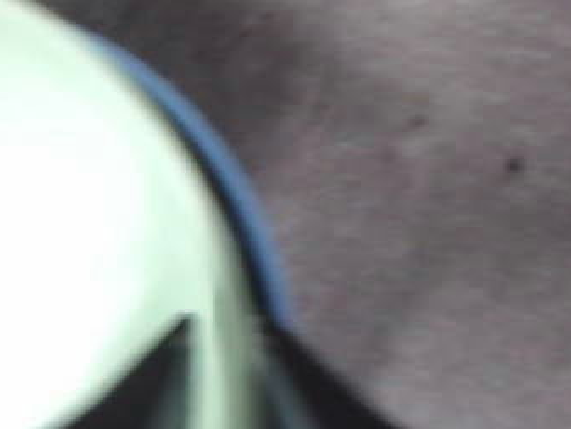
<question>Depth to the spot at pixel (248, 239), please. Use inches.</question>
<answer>5.9</answer>
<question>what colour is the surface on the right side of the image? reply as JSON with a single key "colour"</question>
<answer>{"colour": "greyish brown"}</answer>
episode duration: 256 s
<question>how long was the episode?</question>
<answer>256 s</answer>
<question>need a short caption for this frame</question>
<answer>Blurry wrist-camera close-up of a rounded object</answer>
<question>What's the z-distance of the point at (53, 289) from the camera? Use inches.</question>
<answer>6.7</answer>
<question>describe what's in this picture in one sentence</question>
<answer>A blurry close-up shows a bright, pale green rounded object with a curved blue edge beside it, dark shapes at the bottom, and a mottled greyish-brown surface behind.</answer>
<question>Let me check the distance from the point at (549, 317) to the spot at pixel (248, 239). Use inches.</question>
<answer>3.1</answer>
